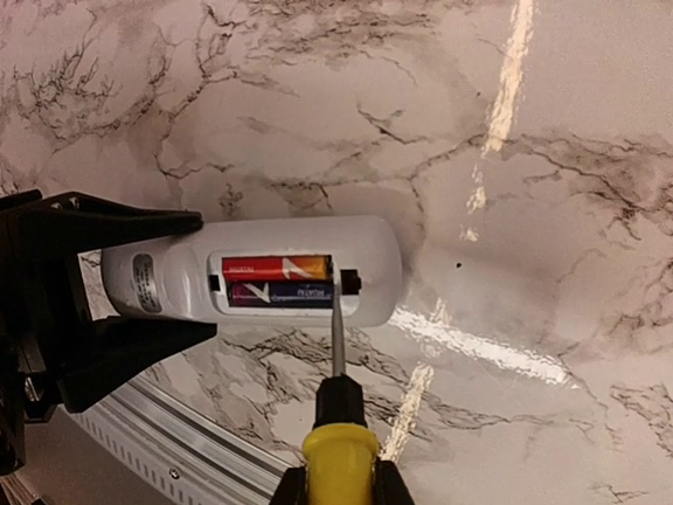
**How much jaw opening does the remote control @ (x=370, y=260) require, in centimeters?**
around 4.2 centimeters

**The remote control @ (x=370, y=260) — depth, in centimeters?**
around 14.8 centimeters

